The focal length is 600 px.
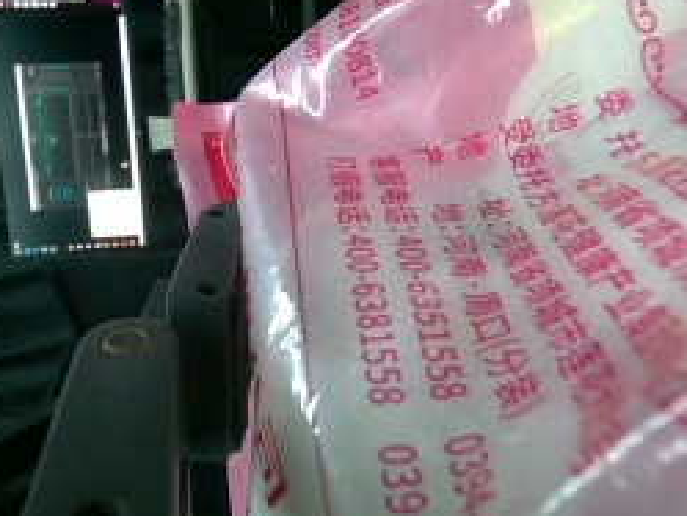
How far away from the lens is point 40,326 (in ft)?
7.770

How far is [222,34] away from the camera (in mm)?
1330

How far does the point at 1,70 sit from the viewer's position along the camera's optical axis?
5.906ft

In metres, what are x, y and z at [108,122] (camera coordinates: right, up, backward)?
(-0.769, 0.443, -1.893)

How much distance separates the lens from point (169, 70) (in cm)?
176.3

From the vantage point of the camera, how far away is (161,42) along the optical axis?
1905 millimetres

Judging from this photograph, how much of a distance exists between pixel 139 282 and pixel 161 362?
2.094 meters

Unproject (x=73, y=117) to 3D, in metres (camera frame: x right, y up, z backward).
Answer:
(-0.878, 0.457, -1.865)

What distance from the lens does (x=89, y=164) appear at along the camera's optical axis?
74.58 inches

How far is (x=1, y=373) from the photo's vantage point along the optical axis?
2.365m

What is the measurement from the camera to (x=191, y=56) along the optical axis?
4.581 feet

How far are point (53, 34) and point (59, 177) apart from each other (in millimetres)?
456

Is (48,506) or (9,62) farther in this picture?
(9,62)

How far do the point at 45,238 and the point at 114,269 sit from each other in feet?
0.802

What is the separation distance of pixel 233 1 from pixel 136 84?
0.762 m

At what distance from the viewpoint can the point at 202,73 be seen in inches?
54.21

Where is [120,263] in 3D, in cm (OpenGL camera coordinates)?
(-77.1, -1.9, -200.6)

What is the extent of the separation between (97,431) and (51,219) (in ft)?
6.785

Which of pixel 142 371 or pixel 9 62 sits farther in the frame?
pixel 9 62
